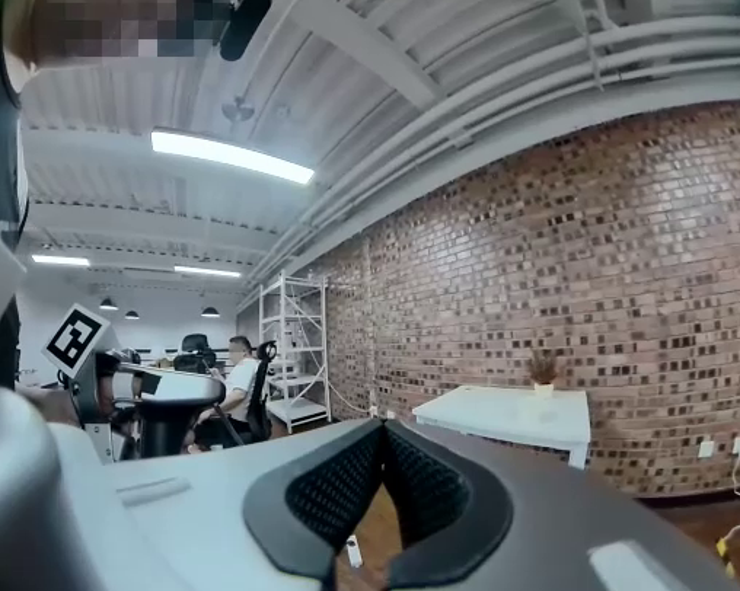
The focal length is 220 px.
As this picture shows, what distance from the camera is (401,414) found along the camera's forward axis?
1.821 metres

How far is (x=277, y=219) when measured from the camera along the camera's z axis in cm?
334.4

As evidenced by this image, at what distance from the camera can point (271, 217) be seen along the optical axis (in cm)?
328.0

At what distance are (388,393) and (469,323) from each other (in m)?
1.052

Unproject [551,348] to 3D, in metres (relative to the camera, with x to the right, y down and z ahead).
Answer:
(1.059, 0.294, 1.027)

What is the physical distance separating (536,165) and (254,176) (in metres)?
2.789

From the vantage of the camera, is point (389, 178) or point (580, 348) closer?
point (580, 348)

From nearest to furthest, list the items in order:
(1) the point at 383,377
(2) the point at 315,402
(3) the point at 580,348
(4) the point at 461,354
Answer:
(3) the point at 580,348
(4) the point at 461,354
(1) the point at 383,377
(2) the point at 315,402

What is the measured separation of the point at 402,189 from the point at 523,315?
5.302 ft

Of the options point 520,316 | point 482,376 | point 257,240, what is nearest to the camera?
point 520,316

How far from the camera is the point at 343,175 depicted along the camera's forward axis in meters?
2.456

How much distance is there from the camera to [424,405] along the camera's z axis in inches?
43.15

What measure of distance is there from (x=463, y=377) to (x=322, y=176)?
8.431ft

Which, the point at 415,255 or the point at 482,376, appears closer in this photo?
the point at 482,376

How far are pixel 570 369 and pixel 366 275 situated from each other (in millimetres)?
1982

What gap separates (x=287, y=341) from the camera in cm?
274.4

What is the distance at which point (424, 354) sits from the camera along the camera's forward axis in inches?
67.63

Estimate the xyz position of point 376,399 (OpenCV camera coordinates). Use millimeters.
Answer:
(58, 1054, 2082)

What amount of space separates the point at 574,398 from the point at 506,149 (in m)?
1.713

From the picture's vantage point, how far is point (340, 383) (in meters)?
2.582

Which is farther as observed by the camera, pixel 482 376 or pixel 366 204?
pixel 366 204

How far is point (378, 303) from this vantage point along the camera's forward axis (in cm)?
221.1

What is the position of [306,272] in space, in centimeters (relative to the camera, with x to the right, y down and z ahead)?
(-104.9, -38.1, 361.3)
